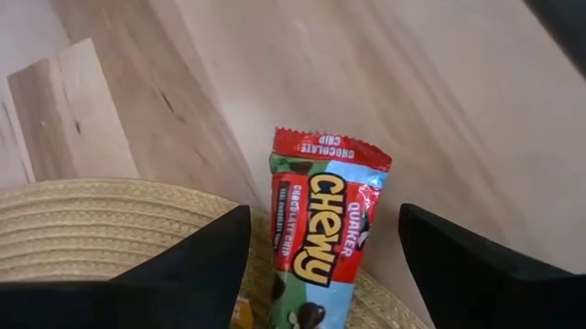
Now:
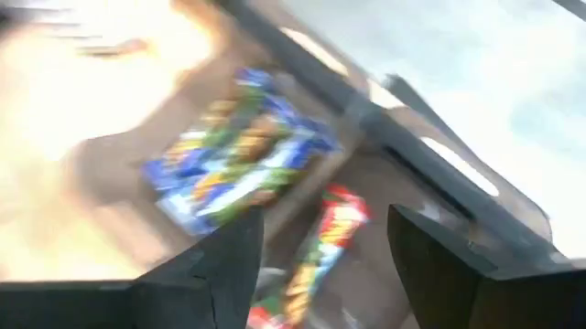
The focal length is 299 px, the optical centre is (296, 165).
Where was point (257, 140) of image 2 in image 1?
out of view
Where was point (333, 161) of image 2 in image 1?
out of view
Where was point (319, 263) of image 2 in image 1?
out of view
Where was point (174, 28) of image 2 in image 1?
out of view
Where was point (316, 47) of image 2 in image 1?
out of view
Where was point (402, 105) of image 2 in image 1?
out of view
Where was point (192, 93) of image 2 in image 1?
out of view
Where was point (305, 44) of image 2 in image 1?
out of view
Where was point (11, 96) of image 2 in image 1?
out of view
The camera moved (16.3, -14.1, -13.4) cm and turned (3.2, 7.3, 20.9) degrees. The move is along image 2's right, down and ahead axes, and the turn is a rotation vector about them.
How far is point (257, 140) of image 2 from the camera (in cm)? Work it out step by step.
In image 1: out of view, so can't triangulate
Estimated depth ≈ 25.9 cm
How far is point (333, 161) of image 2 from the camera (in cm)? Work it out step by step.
In image 1: out of view, so can't triangulate
Estimated depth ≈ 26.5 cm
